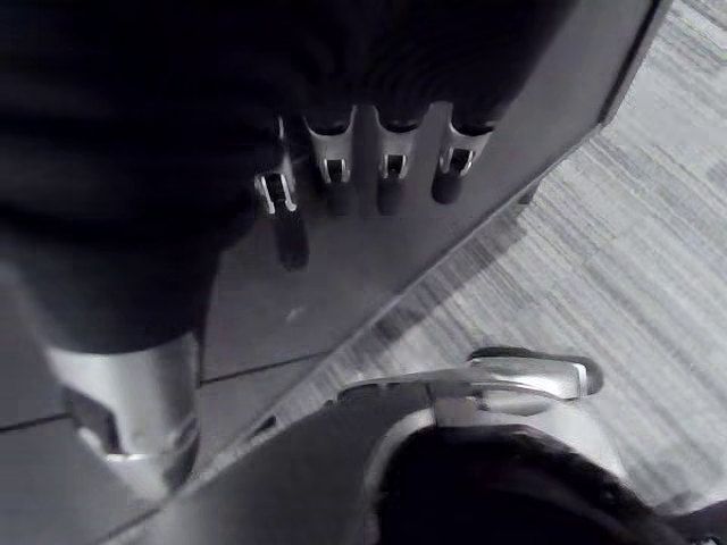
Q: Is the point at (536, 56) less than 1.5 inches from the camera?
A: nope
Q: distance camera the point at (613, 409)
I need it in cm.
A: approx. 51.8 centimeters
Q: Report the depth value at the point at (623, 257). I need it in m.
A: approx. 0.536 meters
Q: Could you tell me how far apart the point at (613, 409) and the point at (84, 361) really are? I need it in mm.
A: approx. 661 millimeters
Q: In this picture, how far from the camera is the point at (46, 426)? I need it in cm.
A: approx. 16.2 centimeters
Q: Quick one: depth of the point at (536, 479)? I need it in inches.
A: approx. 3.0 inches
